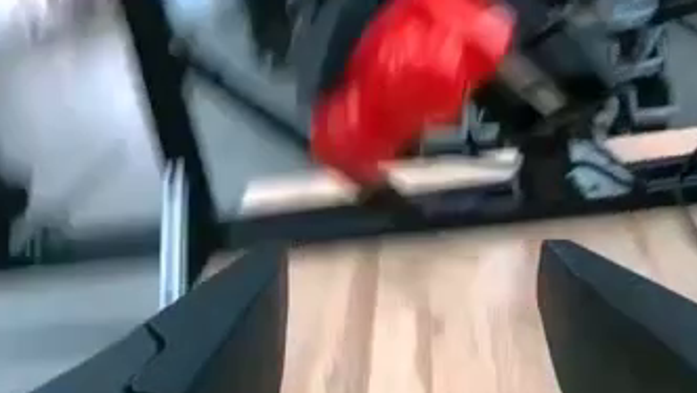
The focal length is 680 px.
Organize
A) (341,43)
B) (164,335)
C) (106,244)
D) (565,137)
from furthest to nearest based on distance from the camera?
(106,244) > (565,137) > (341,43) > (164,335)

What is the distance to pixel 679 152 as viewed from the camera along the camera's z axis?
2.406ft

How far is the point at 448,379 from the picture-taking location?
0.50 meters

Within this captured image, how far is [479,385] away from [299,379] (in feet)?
0.45

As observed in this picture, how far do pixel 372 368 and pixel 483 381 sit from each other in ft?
0.28

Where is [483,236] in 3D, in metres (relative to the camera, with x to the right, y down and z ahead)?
(0.134, 0.039, 0.677)

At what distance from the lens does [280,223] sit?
0.74m

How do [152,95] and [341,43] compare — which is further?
[152,95]

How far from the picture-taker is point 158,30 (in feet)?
2.04

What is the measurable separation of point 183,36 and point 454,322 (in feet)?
1.17

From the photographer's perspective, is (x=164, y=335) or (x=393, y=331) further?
(x=393, y=331)

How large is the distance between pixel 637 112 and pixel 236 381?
2406 mm

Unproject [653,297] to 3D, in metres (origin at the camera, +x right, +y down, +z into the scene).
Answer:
(0.037, 0.012, 0.082)

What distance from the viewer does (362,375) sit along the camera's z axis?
52.2 cm

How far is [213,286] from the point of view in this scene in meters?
0.09

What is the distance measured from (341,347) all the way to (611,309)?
0.49 metres

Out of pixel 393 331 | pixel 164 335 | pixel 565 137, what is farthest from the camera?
pixel 565 137

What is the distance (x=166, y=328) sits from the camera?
74 millimetres

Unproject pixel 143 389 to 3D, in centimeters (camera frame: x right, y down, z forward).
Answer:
(-1.8, 1.7, 6.1)

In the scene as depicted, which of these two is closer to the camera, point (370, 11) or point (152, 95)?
point (370, 11)

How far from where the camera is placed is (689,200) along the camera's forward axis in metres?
0.65

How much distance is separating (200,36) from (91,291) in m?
0.29

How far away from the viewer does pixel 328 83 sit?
19.9 centimetres
